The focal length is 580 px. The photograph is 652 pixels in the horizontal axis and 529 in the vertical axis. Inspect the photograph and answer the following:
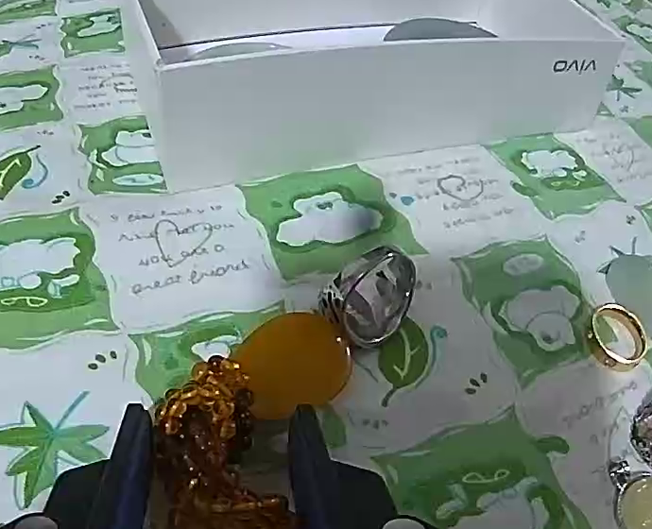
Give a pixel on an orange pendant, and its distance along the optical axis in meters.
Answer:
(296, 365), 0.129 meters

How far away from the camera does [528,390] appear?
14.4 centimetres

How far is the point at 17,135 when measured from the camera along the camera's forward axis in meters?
0.179

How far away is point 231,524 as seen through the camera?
0.107 metres

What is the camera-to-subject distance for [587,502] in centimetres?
12.4

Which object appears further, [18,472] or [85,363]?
[85,363]

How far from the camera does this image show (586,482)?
5.04 inches

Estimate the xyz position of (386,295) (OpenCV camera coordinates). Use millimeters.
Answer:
(15, 8, 145)

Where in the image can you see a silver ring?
[368, 296]

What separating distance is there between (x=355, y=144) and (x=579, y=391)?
0.103 metres

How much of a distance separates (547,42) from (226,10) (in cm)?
13.1

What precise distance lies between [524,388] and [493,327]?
0.065ft

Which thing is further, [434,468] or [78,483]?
[434,468]

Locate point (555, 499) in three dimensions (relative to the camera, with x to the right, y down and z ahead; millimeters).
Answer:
(57, 55, 124)

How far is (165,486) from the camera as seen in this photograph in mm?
109

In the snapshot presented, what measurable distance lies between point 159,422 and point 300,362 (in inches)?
1.37

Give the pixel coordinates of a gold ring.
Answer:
(616, 336)

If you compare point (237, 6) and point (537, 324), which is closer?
point (537, 324)

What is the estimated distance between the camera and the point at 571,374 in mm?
149

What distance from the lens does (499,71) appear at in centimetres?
18.7
